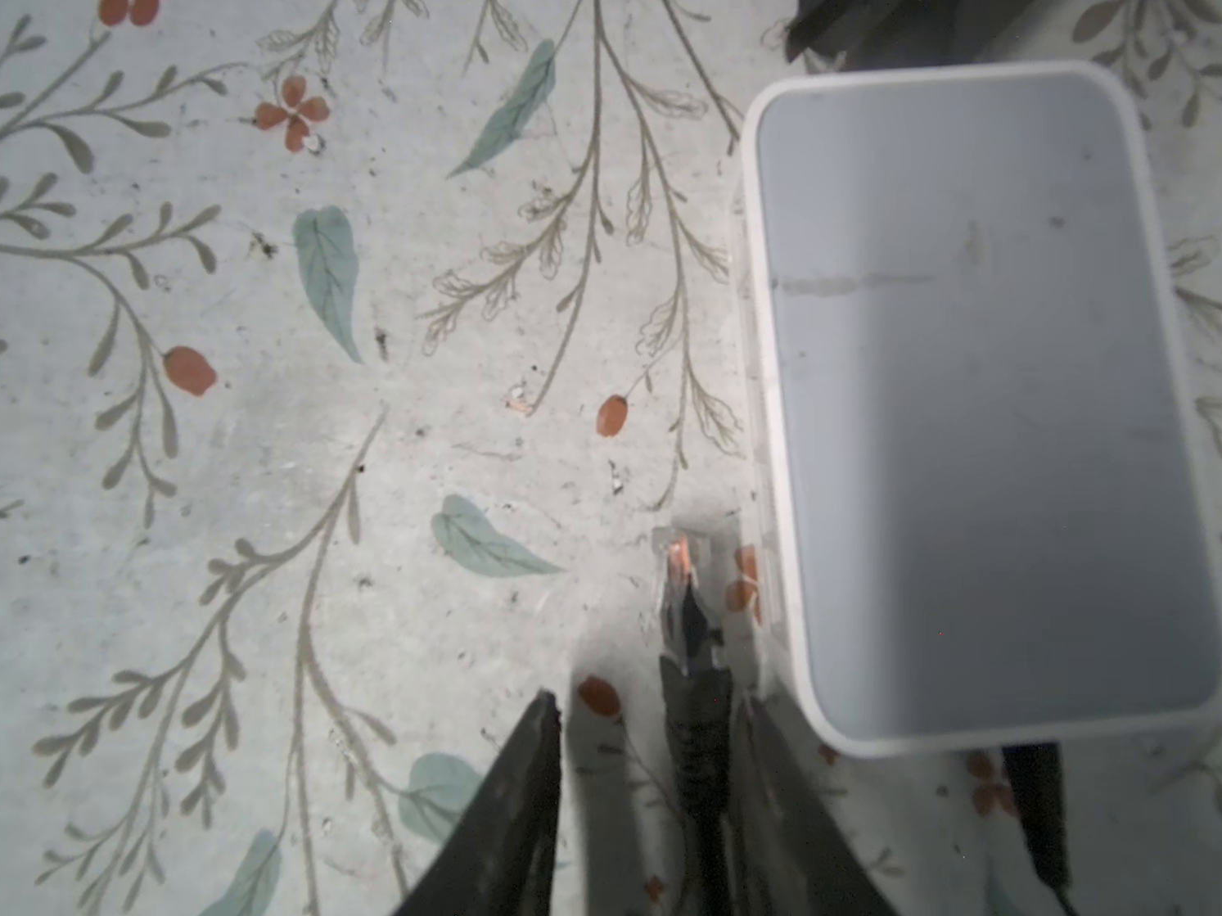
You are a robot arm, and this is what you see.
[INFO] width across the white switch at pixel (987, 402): 7.0 centimeters
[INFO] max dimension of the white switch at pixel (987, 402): 10.3 centimeters
